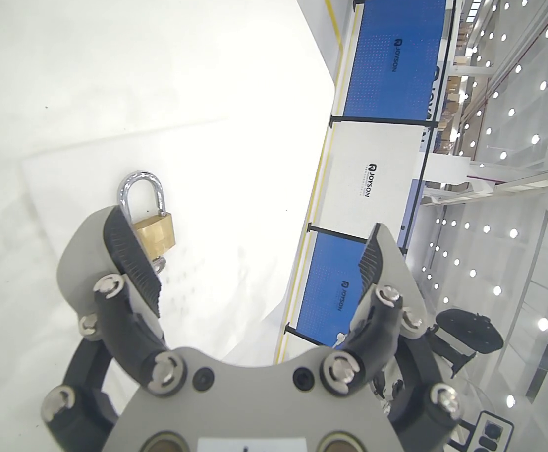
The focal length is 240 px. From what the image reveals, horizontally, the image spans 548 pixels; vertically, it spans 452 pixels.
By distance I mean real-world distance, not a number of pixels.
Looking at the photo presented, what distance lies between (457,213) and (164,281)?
7.308m

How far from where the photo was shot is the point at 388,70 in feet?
8.930

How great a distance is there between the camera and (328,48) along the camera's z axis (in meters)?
2.446

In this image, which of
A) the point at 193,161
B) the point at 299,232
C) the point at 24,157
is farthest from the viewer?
the point at 299,232

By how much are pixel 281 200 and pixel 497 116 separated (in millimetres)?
6427

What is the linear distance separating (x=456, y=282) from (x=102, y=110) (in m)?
7.367

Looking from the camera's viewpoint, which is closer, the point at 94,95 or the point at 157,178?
the point at 94,95

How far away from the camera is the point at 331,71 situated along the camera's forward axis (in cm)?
271.8

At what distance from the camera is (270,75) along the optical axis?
30.5 centimetres

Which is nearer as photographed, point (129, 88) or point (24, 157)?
point (24, 157)

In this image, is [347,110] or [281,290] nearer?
[281,290]

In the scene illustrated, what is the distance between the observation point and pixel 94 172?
0.150 m

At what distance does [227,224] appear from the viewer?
0.318 metres

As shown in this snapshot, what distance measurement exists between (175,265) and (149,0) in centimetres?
22.6

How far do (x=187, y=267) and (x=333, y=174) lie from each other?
3055mm

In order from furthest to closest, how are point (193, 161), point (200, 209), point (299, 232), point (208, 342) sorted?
point (299, 232) → point (208, 342) → point (200, 209) → point (193, 161)

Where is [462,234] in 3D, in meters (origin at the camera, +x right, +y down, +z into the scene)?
(4.539, 0.212, 5.799)

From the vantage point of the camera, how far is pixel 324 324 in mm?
3199

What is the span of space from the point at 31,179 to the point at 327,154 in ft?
10.642

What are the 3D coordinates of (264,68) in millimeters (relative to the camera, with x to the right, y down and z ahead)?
(-12, -200, 289)

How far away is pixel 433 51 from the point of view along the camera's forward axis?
2.505 metres

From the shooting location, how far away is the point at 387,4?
8.804 ft

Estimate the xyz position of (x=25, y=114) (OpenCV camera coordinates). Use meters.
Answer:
(-0.133, -0.059, 0.108)
